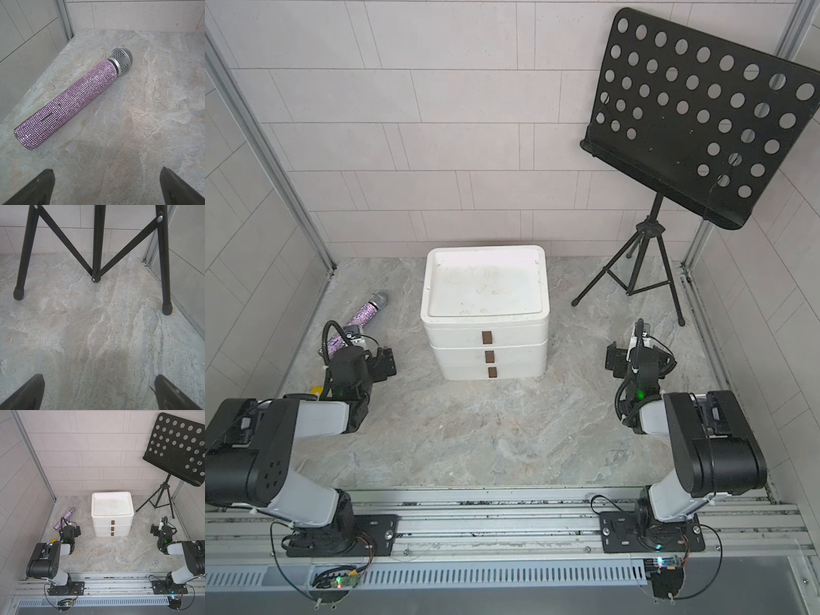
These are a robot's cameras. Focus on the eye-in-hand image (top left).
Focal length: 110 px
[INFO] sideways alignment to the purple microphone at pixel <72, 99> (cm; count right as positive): -5
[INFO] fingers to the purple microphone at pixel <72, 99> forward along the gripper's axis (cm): 10
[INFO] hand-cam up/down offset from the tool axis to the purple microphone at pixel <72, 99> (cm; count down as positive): -2
